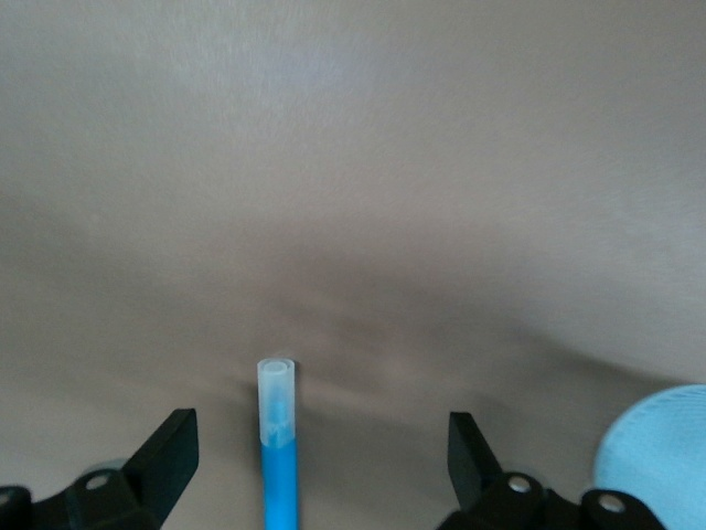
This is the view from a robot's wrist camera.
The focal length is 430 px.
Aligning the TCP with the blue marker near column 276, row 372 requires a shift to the left.
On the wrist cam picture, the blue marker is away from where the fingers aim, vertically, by 13 mm up.
